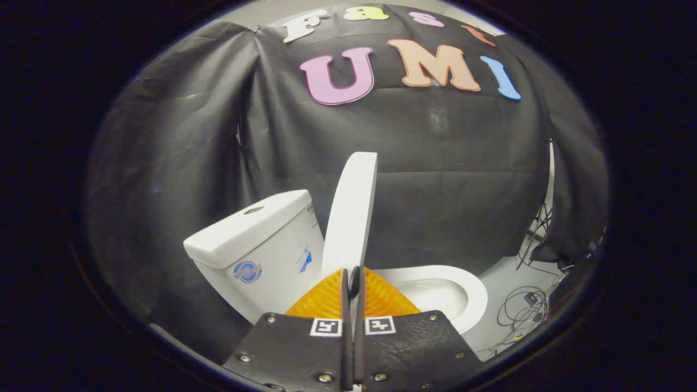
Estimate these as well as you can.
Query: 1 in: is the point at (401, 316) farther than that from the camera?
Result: yes
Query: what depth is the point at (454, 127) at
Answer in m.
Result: 0.534 m
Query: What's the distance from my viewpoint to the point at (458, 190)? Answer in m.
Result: 0.604 m
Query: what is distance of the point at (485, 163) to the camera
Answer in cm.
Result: 54.2 cm
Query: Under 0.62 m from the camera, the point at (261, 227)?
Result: yes
